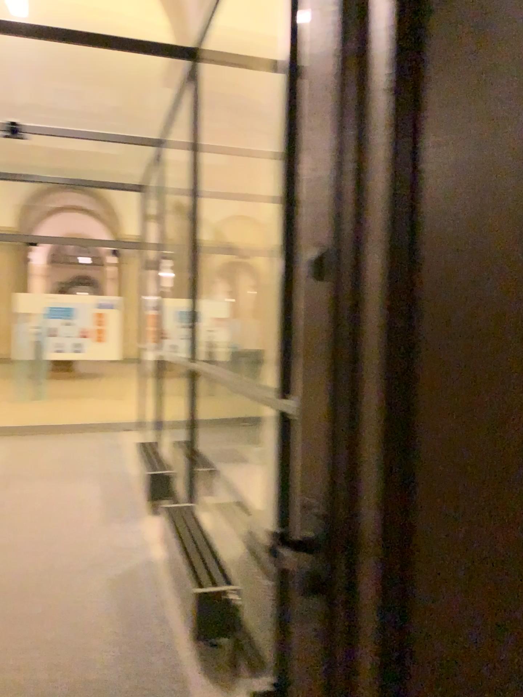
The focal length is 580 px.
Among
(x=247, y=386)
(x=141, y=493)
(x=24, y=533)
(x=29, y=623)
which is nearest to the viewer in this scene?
(x=247, y=386)

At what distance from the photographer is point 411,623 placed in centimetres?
69

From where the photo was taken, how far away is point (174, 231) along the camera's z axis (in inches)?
155

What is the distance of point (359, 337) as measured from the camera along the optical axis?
31.3 inches

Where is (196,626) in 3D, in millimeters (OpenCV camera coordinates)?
(-280, 1241, 2527)

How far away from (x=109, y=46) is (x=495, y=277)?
12.3 feet

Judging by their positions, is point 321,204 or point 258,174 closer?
point 321,204

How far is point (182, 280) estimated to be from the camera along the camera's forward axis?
3877 mm

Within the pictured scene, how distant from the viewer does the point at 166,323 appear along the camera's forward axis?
404 cm

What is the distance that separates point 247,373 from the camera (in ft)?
8.15

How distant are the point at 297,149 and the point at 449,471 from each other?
23.2 inches

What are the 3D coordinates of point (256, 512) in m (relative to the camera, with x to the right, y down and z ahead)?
(-0.02, 0.94, 3.18)

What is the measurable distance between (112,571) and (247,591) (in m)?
0.96

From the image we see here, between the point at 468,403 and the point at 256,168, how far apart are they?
9.74ft

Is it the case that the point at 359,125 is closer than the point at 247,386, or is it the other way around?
the point at 359,125

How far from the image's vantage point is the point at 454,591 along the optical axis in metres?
0.62

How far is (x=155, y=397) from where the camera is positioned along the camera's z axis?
4.09m

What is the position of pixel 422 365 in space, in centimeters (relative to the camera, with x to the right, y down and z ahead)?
(19, 3, 67)

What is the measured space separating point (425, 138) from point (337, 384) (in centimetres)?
36

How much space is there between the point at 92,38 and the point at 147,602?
11.1ft

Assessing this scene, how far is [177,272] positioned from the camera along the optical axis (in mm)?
3936

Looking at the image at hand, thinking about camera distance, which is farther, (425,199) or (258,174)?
(258,174)

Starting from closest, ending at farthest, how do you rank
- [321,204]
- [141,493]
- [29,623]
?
1. [321,204]
2. [29,623]
3. [141,493]
